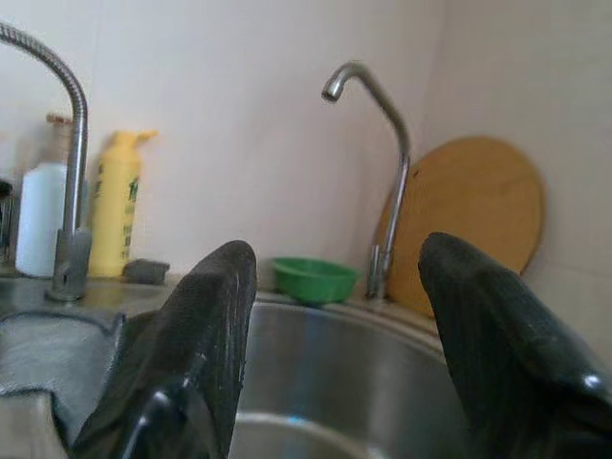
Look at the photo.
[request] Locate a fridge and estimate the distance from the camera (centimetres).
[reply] I can't see the fridge here.
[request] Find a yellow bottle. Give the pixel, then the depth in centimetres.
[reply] (112, 215), 49.6 centimeters
